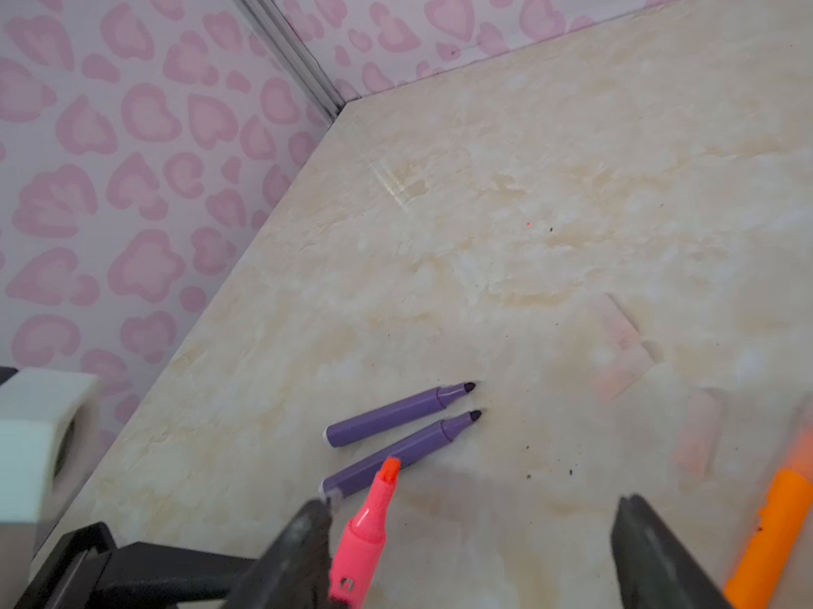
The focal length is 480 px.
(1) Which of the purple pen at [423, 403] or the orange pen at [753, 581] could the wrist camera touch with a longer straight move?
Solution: The purple pen
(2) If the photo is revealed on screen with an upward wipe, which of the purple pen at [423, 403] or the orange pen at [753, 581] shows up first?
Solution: The orange pen
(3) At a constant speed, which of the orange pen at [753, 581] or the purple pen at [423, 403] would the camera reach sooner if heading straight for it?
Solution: The orange pen
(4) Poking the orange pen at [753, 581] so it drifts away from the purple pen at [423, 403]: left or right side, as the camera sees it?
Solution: Left
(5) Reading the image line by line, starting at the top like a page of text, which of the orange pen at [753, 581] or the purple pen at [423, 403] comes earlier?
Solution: The purple pen
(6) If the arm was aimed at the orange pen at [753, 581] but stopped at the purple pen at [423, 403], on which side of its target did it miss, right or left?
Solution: Left
